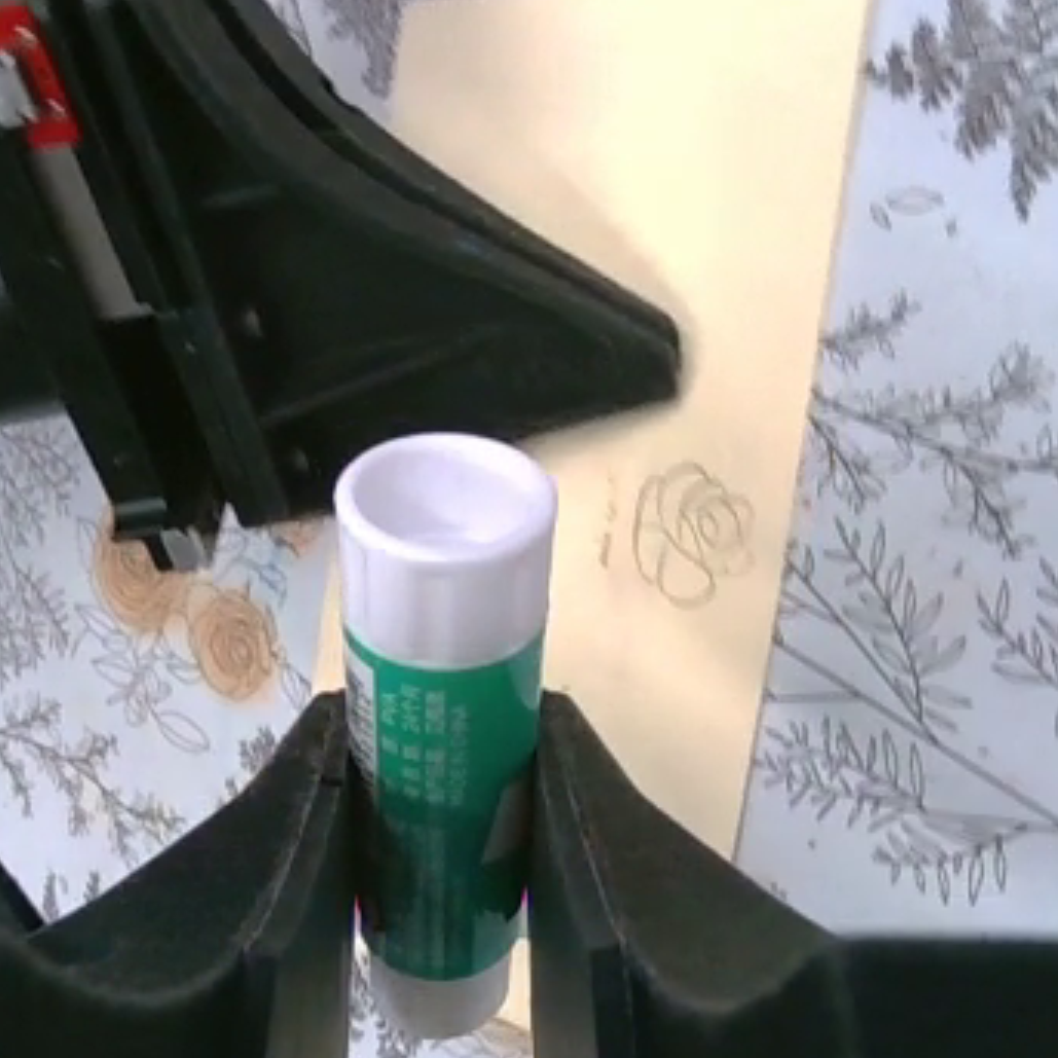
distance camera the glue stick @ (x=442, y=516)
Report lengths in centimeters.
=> approximately 10 cm
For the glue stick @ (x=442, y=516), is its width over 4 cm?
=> no
